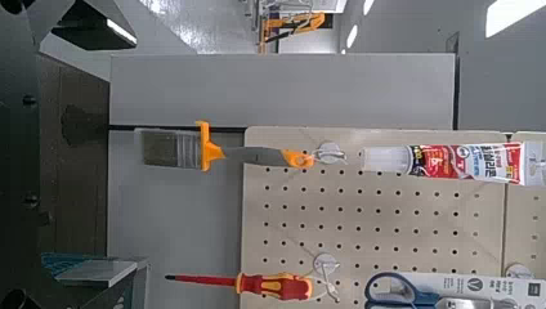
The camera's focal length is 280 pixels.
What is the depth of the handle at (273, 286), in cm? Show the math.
Physical size ~ 9.8 cm
Opposite edges: (236, 286), (310, 286)
Size in pixels = 310 - 236 = 74 px
Depth = focal length * physical size / size in pixels = 280 * 9.8 / 74 = 37.1 cm
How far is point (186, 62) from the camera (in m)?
0.486
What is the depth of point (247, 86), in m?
0.477
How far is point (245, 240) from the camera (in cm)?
44.9
